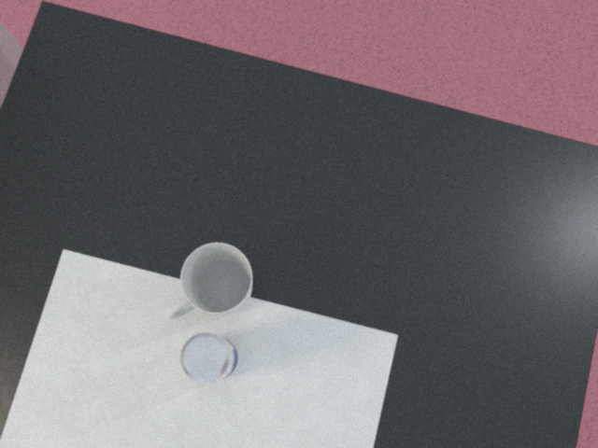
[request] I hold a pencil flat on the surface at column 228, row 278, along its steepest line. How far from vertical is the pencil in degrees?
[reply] 90 deg
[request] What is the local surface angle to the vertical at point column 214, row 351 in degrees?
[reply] 90 deg
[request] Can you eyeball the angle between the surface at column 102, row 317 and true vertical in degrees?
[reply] 90 deg
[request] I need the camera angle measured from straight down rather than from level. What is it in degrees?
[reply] 12 deg
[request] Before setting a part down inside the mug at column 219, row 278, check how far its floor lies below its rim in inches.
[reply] 4 inches
